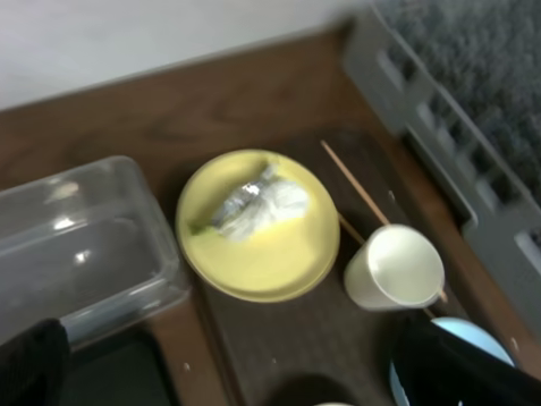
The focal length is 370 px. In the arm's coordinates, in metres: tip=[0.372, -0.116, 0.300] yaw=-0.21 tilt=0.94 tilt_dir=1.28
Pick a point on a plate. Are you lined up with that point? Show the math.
Plate: at (264, 268)
Going straight down, the gripper lands at: (190, 378)
Error right in the picture ≈ 0.078 m
Error up in the picture ≈ 0.115 m
Picture right, in the arm's axes = (cos(yaw), sin(yaw)) = (cos(-0.21), sin(-0.21)) = (0.978, -0.208)
Picture up, in the arm's axes = (-sin(yaw), cos(yaw)) = (0.208, 0.978)
Move = error right · picture right + error up · picture up = 0.078 · (0.978, -0.208) + 0.115 · (0.208, 0.978) = (0.100, 0.096) m
New position = tip + move = (0.372, -0.116) + (0.100, 0.096) = (0.472, -0.020) m
Distance to move = √(0.100² + 0.096²) = 0.139 m
Lined up (within 0.02 m)? 0.139 ≥ 0.02, so no
